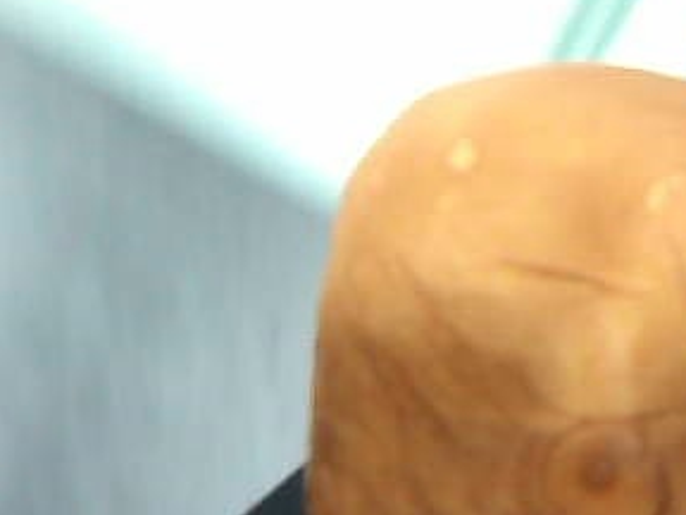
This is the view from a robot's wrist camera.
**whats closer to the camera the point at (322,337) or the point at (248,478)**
That's the point at (322,337).

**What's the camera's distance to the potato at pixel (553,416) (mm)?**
Close to 87 millimeters.

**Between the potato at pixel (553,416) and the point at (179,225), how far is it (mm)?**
Roughly 222 millimeters in a straight line.

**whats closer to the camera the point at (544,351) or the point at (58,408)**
Going with the point at (544,351).

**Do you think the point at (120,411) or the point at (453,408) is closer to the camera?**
the point at (453,408)

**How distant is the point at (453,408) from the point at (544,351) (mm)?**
That's roughly 10 millimeters.

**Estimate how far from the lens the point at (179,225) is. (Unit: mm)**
It's roughly 300 millimeters from the lens.

